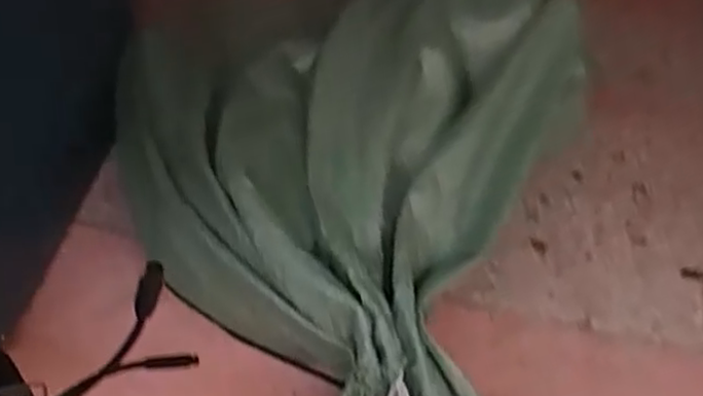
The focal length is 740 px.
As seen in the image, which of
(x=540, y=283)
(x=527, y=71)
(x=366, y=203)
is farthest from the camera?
(x=540, y=283)

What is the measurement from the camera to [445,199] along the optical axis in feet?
2.79

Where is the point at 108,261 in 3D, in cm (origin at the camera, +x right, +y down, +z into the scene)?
(-35.1, 9.1, 102.3)

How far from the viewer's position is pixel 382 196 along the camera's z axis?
822 mm

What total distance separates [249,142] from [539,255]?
18.30 inches

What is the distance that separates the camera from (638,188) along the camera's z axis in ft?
3.94

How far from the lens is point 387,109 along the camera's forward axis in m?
0.90

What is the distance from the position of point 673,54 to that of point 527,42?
93.7cm

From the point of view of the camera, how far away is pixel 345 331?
0.72 meters

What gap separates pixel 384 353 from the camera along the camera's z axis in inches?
28.02

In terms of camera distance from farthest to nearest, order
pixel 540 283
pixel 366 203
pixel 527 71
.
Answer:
pixel 540 283 > pixel 527 71 > pixel 366 203

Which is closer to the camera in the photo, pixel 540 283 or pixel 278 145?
pixel 278 145

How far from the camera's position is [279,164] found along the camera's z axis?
80.0 cm

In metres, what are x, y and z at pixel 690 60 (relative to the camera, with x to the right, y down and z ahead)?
(0.668, -0.273, 1.773)

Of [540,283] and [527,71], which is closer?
[527,71]

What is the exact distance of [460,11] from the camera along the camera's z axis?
101.6 cm

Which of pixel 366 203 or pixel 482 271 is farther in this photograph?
pixel 482 271

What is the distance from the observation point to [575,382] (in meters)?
0.93

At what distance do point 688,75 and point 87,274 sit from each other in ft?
4.36

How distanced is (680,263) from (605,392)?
0.856ft

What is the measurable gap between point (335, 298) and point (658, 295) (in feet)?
1.68

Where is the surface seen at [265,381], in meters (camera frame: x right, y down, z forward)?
(-0.103, 0.216, 0.860)

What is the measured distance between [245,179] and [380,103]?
0.668 ft
